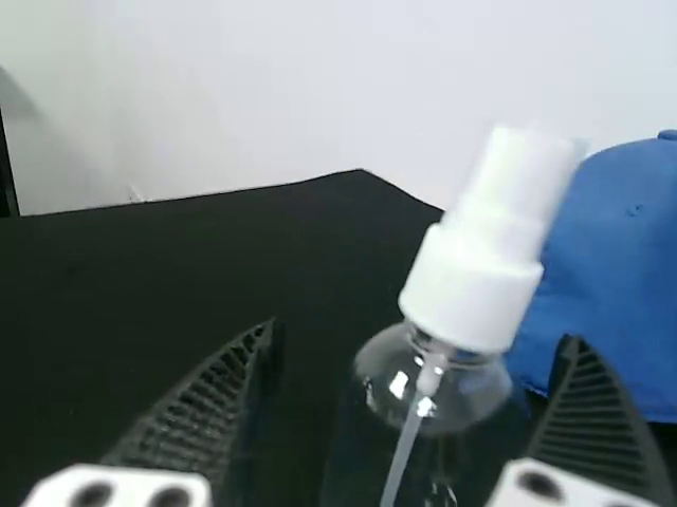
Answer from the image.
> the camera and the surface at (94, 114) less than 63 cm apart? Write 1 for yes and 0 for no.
0
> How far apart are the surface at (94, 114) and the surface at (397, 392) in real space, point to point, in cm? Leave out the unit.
128.1
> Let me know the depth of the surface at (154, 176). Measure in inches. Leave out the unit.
39.2
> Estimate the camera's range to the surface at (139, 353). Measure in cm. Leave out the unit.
22.0
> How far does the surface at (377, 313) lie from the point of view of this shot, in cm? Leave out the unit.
27.1
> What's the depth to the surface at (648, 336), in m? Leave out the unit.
0.202
